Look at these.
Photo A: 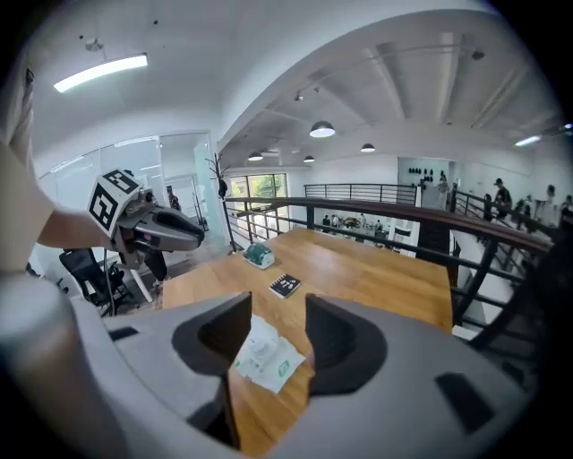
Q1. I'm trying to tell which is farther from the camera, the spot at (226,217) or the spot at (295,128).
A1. The spot at (295,128) is more distant.

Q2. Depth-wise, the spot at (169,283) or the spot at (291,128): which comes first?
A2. The spot at (169,283) is the nearer one.

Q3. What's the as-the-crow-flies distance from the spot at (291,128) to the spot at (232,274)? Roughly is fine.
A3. Somewhere around 5.4 m.

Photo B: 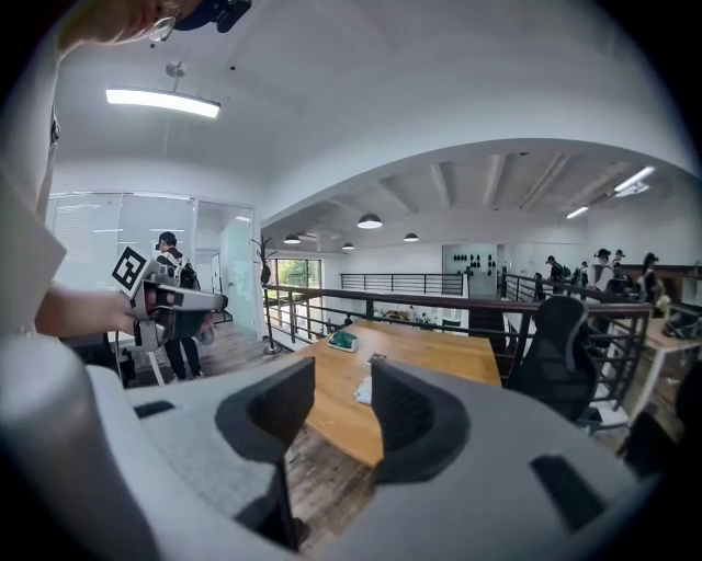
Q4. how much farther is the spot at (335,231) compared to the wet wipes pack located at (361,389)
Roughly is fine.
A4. That's about 5.7 m.

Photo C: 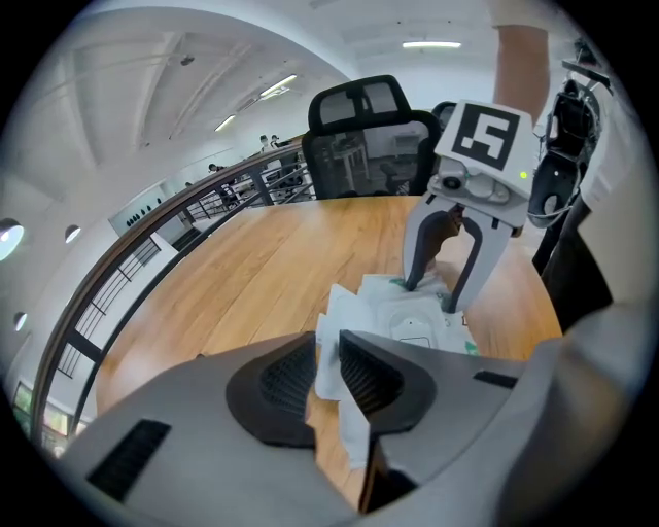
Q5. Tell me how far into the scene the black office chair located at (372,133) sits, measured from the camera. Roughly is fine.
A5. It's about 0.4 m away.

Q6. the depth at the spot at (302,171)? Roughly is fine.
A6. Depth: 1.3 m.

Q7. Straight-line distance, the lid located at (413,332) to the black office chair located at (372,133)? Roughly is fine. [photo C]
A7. I get 0.6 m.

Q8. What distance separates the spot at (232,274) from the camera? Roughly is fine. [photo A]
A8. Maybe 0.6 m.

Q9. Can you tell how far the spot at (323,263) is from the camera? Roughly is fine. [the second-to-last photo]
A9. 7.3 m.

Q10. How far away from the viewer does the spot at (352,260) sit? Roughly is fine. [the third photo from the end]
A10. Approximately 0.6 m.

